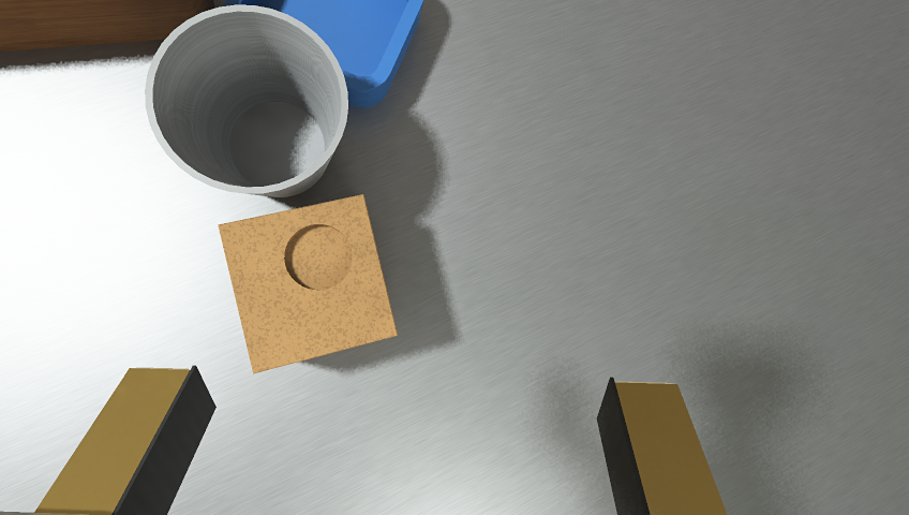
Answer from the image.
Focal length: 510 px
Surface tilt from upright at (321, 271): 90 degrees
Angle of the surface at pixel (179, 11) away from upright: 0 degrees
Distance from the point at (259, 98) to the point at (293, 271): 4 in
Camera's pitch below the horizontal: 79 degrees
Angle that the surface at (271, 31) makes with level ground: 81 degrees
